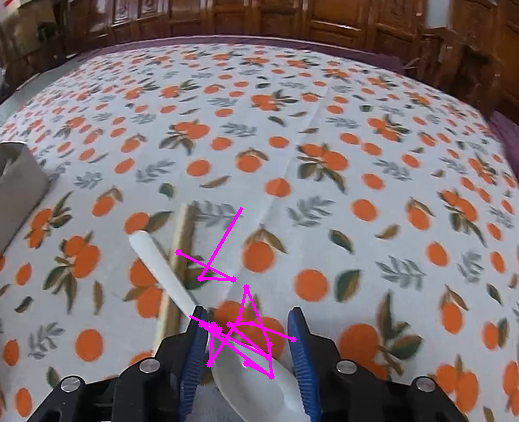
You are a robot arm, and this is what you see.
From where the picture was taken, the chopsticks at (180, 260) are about 16.2 centimetres away.
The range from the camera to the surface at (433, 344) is 12.6 centimetres.
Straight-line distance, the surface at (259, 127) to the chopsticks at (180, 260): 16.2 centimetres.
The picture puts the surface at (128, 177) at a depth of 22.0 centimetres.
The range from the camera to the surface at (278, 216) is 18.9 centimetres.
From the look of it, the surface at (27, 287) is 14.7 centimetres from the camera.
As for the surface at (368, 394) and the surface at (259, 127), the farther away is the surface at (259, 127).
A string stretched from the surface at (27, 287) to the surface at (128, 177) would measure 13.1 centimetres.
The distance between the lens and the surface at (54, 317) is 13.4 centimetres.
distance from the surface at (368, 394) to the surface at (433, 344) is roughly 10.8 centimetres
